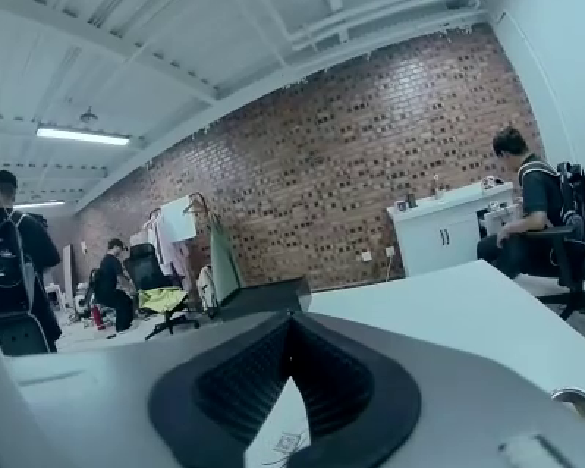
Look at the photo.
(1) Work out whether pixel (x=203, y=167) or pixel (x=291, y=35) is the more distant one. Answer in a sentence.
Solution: In this photo, of pixel (x=203, y=167) and pixel (x=291, y=35), the more distant one is pixel (x=203, y=167).
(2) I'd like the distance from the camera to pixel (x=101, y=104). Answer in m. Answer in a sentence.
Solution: The camera depth at pixel (x=101, y=104) is 1.86 m.
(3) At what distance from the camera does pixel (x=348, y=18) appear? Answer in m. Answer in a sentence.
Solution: The camera depth at pixel (x=348, y=18) is 1.43 m.
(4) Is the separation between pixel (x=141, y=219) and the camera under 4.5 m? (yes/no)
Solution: yes
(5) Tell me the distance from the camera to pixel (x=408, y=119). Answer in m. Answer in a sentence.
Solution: Pixel (x=408, y=119) lies at roughly 1.79 m from the camera.
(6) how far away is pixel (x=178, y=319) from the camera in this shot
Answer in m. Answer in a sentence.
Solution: Pixel (x=178, y=319) lies at roughly 2.55 m from the camera.
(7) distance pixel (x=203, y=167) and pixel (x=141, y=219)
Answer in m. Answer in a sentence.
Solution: As the crow flies, pixel (x=203, y=167) to pixel (x=141, y=219) is 1.59 m.
